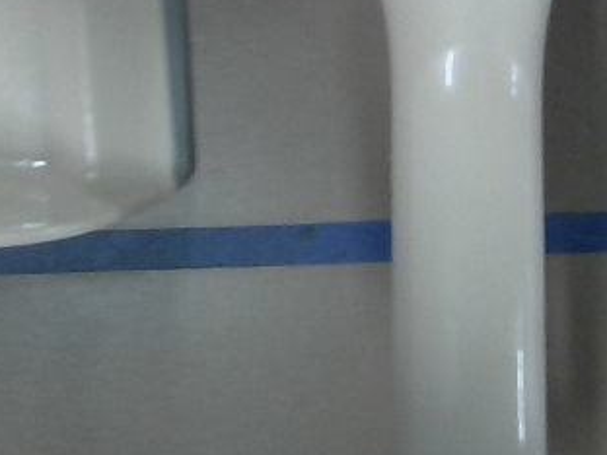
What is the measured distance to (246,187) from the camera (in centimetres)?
20.7

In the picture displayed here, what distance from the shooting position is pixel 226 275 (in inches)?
8.37

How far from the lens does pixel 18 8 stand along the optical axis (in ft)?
0.645

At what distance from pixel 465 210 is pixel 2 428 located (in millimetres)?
149

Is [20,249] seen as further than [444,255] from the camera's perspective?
Yes

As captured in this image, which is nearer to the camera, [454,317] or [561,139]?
[454,317]

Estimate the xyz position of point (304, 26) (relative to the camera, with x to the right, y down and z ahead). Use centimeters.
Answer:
(0.0, -4.4, 19.5)

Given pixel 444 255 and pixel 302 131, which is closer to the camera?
pixel 444 255

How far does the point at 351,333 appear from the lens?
214 millimetres

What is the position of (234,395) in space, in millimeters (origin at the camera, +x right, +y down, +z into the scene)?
(-16, 40, 220)

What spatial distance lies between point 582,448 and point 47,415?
130mm

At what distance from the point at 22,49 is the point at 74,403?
0.084 m

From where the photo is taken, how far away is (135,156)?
20.5cm

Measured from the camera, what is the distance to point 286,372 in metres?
0.218

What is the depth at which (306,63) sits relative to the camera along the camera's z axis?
19.7cm

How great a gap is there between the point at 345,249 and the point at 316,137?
27 mm

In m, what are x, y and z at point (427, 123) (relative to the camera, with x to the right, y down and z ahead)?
(0.017, -0.014, 0.123)

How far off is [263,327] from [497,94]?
0.111 meters

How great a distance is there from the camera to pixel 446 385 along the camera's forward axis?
4.86 inches

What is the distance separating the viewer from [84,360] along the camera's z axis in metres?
0.220
